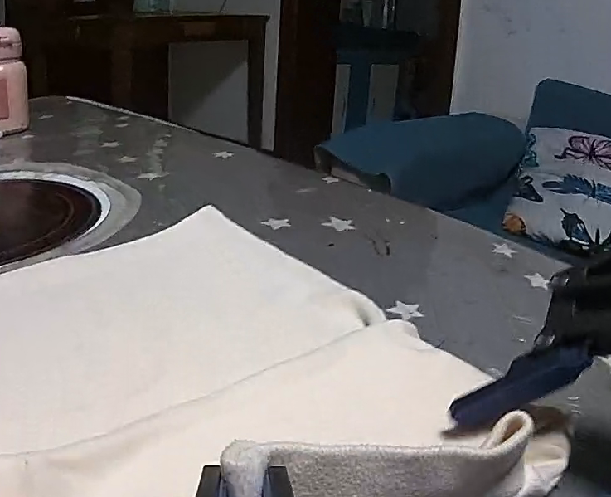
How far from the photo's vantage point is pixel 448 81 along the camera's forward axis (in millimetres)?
2112

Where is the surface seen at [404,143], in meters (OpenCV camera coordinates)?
(0.235, -0.251, 1.437)

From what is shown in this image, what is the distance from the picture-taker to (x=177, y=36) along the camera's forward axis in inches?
91.34

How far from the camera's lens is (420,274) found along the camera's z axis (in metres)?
0.430

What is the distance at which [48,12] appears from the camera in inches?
161.10

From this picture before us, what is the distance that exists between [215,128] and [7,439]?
2.934 m

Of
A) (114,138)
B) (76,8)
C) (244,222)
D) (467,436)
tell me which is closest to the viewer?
(467,436)

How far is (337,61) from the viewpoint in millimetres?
2863

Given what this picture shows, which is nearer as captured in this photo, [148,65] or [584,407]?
[584,407]

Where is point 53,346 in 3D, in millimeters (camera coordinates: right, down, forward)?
(-130, 49, 297)

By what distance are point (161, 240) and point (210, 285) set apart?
0.075m

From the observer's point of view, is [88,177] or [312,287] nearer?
[312,287]

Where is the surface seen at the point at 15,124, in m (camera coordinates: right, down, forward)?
(-0.391, -0.180, 0.769)

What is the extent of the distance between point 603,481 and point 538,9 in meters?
1.907

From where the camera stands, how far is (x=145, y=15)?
7.497ft

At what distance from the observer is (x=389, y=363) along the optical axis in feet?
0.937

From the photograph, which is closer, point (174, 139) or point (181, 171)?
point (181, 171)

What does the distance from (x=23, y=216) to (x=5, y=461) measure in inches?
14.35

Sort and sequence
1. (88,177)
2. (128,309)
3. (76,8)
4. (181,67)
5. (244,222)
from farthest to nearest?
(76,8) → (181,67) → (88,177) → (244,222) → (128,309)

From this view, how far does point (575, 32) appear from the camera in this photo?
1.744 meters

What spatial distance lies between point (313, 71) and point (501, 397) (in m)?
2.624

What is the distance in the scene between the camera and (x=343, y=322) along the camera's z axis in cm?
34.1

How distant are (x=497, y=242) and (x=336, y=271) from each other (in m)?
0.169
